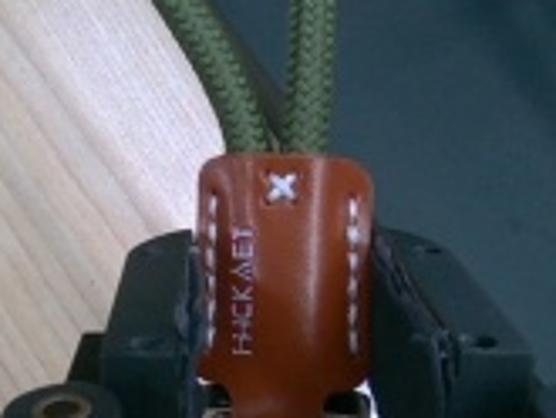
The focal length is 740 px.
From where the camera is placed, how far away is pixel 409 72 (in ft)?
0.879

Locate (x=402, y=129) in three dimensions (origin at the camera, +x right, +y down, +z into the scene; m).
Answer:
(0.043, -0.027, 0.261)

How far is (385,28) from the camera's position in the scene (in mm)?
272

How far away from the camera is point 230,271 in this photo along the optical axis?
0.093m

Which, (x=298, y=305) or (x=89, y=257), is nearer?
(x=298, y=305)

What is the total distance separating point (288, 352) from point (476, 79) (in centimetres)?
20.2

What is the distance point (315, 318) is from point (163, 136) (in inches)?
6.57

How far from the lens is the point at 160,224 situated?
0.240 meters

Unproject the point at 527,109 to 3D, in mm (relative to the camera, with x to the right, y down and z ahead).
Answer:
(88, -35, 270)

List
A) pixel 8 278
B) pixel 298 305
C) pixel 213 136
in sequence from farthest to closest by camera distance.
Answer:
pixel 213 136, pixel 8 278, pixel 298 305

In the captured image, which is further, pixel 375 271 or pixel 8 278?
pixel 8 278

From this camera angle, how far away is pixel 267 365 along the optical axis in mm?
93

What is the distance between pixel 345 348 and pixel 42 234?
164 mm

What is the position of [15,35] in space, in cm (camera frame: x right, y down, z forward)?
(-9.2, -6.0, 25.2)

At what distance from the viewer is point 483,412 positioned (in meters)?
0.075

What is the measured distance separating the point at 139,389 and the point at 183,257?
24 millimetres

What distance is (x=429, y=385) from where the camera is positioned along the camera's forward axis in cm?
7.7

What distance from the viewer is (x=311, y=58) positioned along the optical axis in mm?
97

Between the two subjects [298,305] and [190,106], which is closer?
[298,305]

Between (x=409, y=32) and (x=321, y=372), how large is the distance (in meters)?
0.203

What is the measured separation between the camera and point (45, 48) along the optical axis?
25.2 cm

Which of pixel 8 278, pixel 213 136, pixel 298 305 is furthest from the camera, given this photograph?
pixel 213 136

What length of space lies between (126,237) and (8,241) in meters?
0.038
